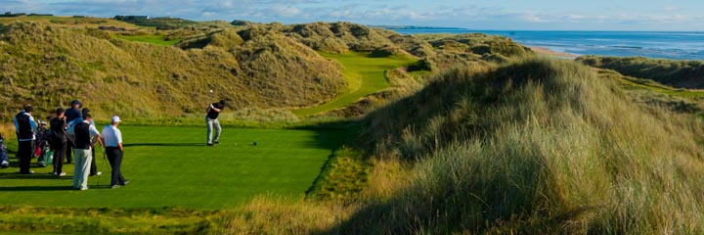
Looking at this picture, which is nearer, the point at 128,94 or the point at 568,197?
the point at 568,197

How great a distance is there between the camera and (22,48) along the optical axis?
33781mm

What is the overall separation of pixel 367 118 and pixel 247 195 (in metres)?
9.44

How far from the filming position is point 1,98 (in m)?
28.6

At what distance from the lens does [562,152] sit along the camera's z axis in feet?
19.9

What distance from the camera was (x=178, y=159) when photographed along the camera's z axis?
1210cm

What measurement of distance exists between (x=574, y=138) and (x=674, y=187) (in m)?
1.71

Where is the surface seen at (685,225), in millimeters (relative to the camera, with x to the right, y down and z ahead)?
(2780, 900, 4316)

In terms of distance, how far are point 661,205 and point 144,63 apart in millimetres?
38923

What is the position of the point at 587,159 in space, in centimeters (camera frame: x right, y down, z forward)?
(275, 49, 607)

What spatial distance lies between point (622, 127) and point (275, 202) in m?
8.27

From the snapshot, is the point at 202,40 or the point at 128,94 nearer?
the point at 128,94

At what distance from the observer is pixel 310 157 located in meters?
12.7

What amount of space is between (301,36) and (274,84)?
35825 millimetres

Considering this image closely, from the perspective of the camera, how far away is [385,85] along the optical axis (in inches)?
1543

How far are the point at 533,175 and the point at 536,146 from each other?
822 millimetres

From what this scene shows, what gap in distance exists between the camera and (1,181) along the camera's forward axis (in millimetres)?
10102

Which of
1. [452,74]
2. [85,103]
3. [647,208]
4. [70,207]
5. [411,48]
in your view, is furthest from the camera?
[411,48]

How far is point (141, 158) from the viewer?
1209cm

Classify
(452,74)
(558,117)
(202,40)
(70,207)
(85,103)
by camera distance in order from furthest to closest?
(202,40), (85,103), (452,74), (558,117), (70,207)

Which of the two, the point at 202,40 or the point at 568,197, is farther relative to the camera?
the point at 202,40

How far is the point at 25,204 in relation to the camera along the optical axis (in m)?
8.73

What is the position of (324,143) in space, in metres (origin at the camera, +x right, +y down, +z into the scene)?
(-0.78, 0.73, 14.55)
